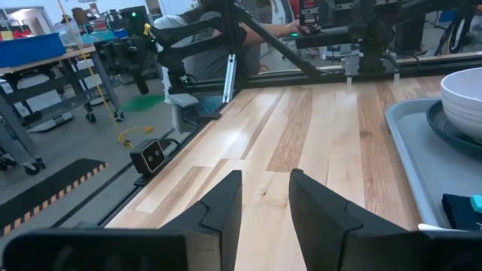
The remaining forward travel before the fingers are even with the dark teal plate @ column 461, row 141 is 17.5 cm.
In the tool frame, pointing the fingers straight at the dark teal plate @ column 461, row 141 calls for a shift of 25.1 cm right and 5.2 cm down.
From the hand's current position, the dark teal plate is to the right.
